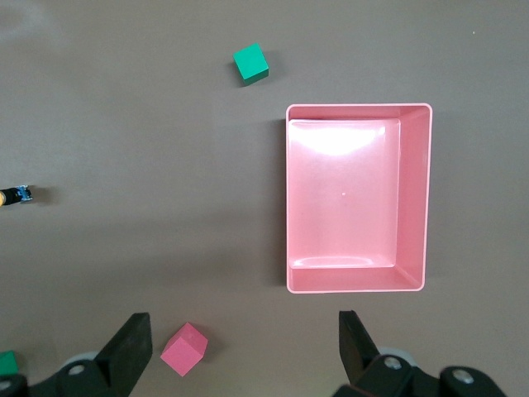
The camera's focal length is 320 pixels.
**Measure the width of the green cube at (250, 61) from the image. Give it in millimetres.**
49

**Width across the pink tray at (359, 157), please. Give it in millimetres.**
254

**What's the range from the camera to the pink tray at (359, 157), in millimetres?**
629

